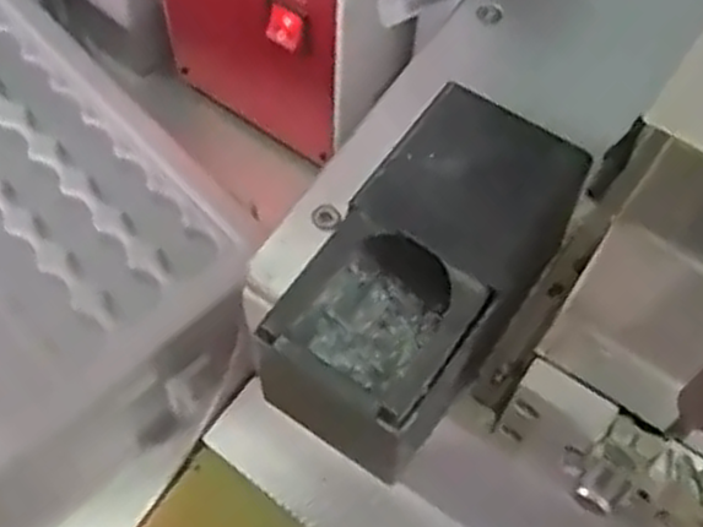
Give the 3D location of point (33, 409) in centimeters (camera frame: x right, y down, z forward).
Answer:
(-14.8, 6.9, 43.9)

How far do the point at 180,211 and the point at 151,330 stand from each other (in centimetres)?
7.4

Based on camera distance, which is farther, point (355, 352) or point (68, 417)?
point (68, 417)

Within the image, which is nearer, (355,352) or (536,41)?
(355,352)

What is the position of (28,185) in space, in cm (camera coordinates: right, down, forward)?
(-17.5, -4.2, 51.0)

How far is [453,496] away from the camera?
42.3 centimetres

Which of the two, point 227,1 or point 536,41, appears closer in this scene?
point 536,41

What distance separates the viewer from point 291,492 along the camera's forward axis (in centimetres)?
42.7

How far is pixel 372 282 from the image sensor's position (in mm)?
338

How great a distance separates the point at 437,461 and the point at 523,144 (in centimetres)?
17.5

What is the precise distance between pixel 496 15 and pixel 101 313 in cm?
23.7

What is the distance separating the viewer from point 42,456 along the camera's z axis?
433 mm

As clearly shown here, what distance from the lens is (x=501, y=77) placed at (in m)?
0.415

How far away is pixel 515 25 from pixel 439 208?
15.4 centimetres

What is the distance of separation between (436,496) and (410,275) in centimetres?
12.6

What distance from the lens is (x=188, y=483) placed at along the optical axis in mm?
422

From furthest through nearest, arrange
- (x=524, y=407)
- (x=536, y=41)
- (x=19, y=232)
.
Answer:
(x=19, y=232) → (x=536, y=41) → (x=524, y=407)

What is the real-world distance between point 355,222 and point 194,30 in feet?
0.982

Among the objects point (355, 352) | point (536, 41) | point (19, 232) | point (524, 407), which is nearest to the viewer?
point (524, 407)

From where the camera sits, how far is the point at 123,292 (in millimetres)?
480

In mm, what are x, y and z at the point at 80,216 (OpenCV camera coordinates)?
(-144, -25, 502)

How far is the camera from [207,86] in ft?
1.949

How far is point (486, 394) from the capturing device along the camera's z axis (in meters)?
0.333
